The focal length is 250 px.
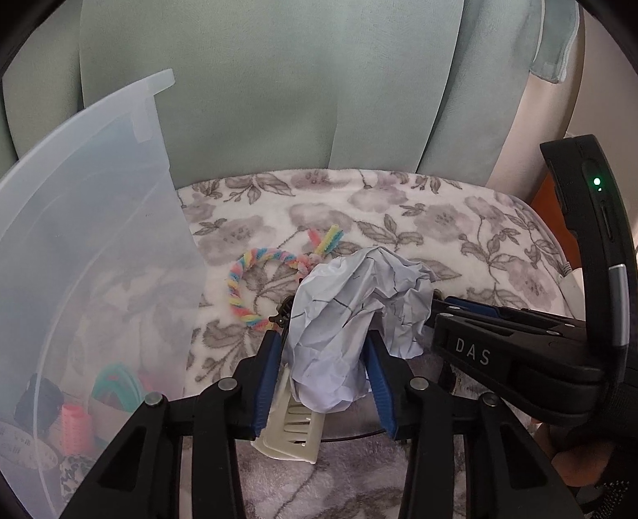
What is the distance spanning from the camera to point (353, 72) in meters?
0.17

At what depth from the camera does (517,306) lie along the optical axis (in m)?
0.17

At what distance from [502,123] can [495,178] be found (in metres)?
0.10

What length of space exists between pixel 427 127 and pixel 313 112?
0.398 ft

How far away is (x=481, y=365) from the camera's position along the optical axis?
6.8 centimetres

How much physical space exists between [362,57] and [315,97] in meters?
0.07

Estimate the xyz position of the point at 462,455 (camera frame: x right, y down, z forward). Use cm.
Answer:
(9.3, 12.5, 10.3)

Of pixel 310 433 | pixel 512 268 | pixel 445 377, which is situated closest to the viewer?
pixel 310 433

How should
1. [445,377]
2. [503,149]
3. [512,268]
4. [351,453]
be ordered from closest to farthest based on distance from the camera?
[351,453], [445,377], [512,268], [503,149]

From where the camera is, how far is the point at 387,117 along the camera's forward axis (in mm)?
214

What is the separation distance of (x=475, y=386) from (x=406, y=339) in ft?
0.30

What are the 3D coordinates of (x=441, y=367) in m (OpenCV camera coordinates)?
(0.084, 0.073, 0.146)

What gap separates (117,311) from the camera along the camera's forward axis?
83mm

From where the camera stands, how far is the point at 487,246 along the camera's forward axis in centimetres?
22.2

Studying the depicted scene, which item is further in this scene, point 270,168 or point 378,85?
point 270,168

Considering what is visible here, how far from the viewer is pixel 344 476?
0.343 feet

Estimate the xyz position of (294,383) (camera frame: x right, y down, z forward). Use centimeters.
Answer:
(-1.0, 5.3, 9.7)

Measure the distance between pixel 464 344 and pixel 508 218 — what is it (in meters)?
0.28

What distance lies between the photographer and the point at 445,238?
0.23 m

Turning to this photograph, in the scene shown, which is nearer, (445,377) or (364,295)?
(364,295)

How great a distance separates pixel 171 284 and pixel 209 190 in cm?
17.2

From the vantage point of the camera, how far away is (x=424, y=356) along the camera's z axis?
15.2cm

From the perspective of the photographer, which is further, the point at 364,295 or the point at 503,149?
the point at 503,149
